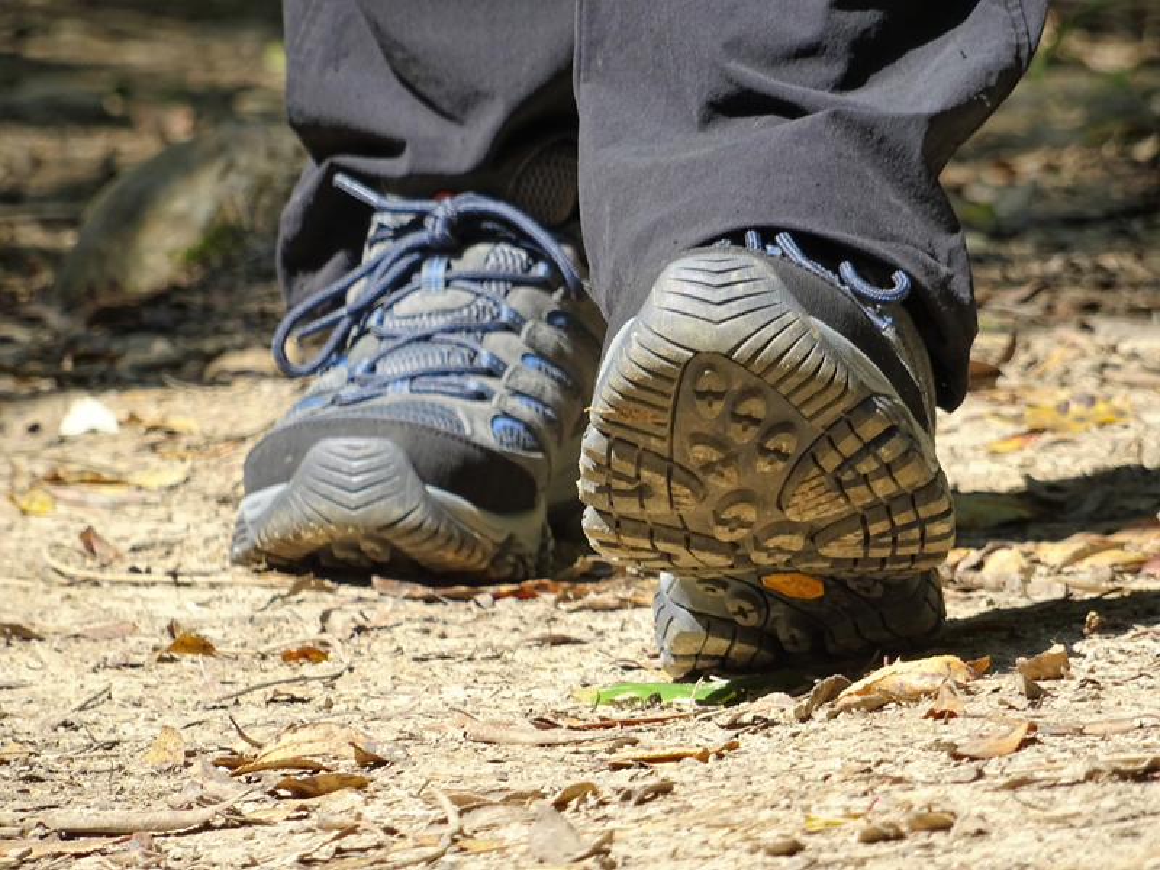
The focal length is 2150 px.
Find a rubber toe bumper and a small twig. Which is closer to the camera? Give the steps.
Rubber toe bumper: at (382, 519), depth: about 73.5 cm
Small twig: at (134, 818), depth: about 56.1 cm
Comparison: 56.1 < 73.5
Answer: small twig
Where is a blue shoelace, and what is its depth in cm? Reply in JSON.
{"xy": [427, 273], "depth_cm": 79.7}
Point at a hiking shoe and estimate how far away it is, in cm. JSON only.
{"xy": [772, 461], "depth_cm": 57.7}
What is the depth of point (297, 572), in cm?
78.6
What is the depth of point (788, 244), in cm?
60.0
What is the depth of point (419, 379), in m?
0.773
